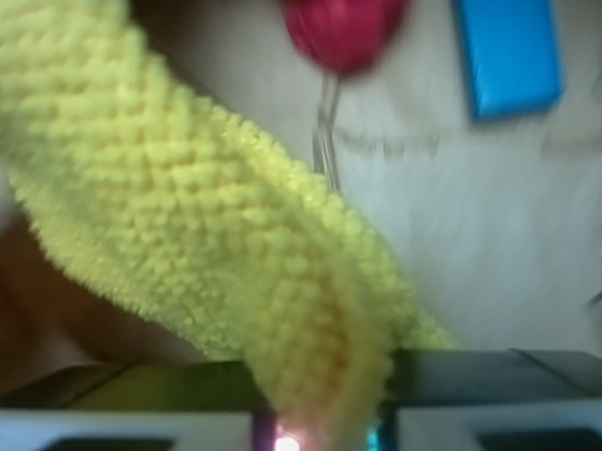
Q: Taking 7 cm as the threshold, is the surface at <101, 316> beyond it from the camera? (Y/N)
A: Y.
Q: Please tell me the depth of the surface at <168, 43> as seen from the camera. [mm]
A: Approx. 169 mm.
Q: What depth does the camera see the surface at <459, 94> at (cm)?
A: Approx. 14.9 cm.
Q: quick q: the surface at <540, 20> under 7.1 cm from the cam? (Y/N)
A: N.
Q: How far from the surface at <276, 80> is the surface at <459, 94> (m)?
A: Approx. 0.070 m.
